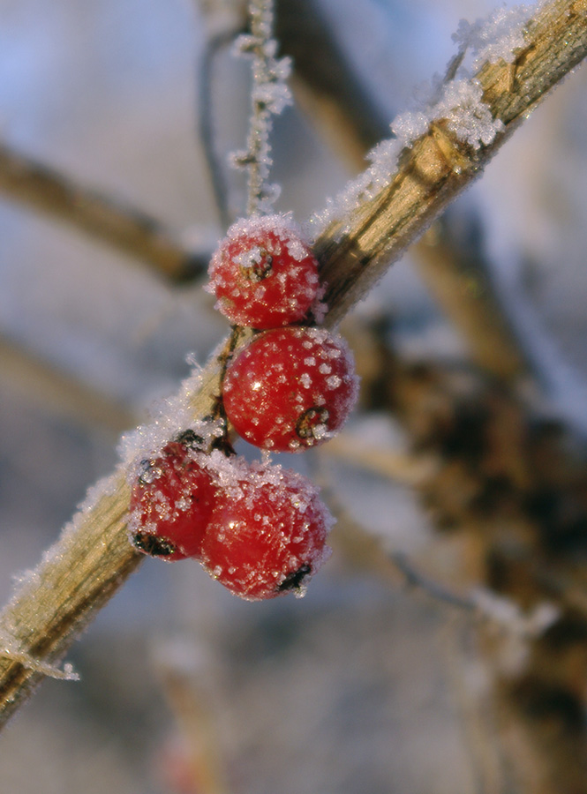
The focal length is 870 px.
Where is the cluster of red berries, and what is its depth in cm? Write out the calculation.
Location: (267, 414)
Edge pixels: (227, 586), (290, 223)
Size in the image = √((290 − 227)² + (586 − 223)²) = 368 px
Physical size ≈ 2.2 cm
Distance from the camera = focal length × physical size ÷ size in the image = 870 × 2.2 ÷ 368 = 5.2 cm
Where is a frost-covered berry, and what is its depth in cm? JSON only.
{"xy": [267, 535], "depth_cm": 5.2}
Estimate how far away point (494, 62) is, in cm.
5.0
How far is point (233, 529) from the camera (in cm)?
5.2
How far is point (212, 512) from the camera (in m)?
0.054
